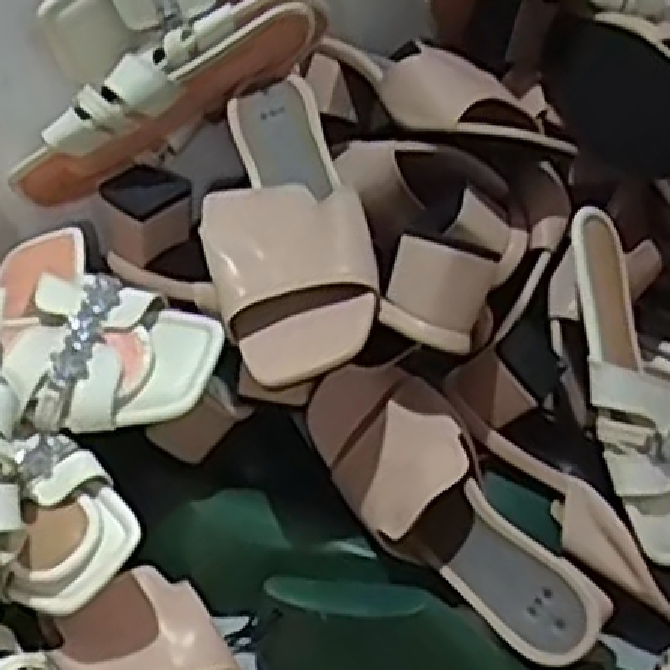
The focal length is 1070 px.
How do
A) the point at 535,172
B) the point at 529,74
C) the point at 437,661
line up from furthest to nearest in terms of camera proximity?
the point at 529,74
the point at 535,172
the point at 437,661

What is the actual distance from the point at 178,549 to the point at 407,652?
0.160m

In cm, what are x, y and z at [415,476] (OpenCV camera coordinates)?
(4.7, 8.3, 62.2)

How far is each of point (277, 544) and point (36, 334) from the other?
0.192m

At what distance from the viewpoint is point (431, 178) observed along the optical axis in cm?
73.2

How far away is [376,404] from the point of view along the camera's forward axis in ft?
2.192

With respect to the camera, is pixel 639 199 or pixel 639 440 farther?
pixel 639 199

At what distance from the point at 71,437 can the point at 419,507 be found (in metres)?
0.206

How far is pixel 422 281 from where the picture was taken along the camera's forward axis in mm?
615

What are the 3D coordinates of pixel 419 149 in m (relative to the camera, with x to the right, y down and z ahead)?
(0.057, -0.124, 0.725)

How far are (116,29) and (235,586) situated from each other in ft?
1.180

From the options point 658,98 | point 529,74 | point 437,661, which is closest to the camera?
point 437,661

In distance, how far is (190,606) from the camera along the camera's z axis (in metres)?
0.639

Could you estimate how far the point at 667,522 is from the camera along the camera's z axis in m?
0.661

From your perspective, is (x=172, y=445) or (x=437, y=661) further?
(x=172, y=445)

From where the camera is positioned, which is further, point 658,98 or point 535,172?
point 535,172

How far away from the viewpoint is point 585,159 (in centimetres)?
79.4

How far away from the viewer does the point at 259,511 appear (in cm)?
66.9

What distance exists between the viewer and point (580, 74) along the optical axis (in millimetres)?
743

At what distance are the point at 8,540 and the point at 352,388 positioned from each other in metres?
0.221

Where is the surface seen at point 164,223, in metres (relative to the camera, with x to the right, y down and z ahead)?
(-0.112, -0.073, 0.722)

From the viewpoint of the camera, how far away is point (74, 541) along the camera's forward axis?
0.592 m

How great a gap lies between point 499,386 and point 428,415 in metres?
0.052
